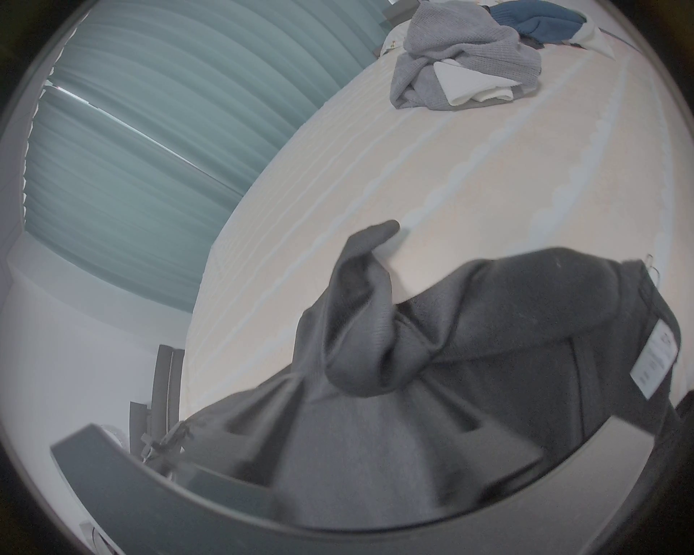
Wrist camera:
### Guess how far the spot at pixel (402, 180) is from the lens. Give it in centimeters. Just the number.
16.6

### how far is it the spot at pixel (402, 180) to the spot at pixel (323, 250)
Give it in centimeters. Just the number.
10.9

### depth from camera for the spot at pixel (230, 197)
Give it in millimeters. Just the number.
1166

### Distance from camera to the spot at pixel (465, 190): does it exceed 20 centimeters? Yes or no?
No

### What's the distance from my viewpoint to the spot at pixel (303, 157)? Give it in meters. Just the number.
0.432

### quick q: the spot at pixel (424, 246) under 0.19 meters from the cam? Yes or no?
Yes

